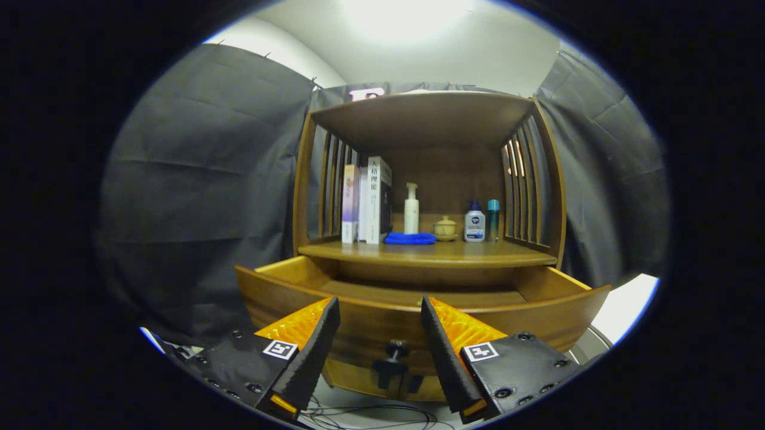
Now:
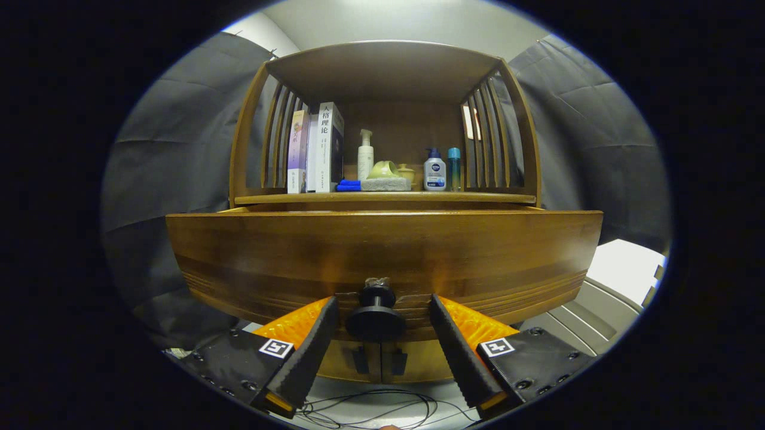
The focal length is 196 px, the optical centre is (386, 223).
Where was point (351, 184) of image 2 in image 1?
[398, 238]
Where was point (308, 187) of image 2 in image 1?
[360, 237]
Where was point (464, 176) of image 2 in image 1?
[502, 225]
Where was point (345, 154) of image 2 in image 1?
[393, 203]
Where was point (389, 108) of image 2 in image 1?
[434, 156]
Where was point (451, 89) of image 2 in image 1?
[490, 135]
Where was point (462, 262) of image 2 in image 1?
hidden
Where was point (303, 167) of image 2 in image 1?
[356, 219]
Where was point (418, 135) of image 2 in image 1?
[461, 183]
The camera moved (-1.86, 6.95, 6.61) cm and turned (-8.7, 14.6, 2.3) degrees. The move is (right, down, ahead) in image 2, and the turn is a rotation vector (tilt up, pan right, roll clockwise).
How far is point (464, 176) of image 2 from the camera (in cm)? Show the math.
Same point in image 1: (502, 225)
Lens distortion: too large to triangulate
Depth by eye ≈ 60.7 cm
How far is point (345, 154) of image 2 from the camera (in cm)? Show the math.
Same point in image 1: (393, 203)
Lens distortion: too large to triangulate
Depth by eye ≈ 59.6 cm
